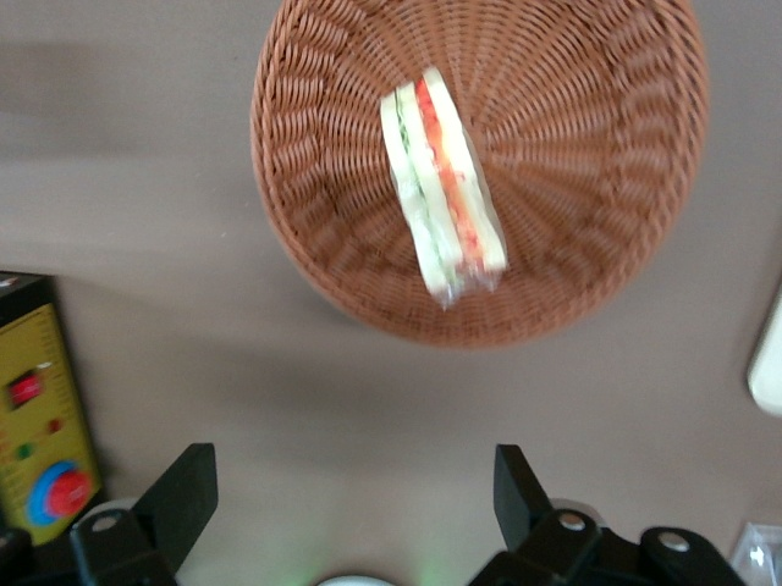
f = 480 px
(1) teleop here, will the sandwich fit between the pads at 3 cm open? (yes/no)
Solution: No
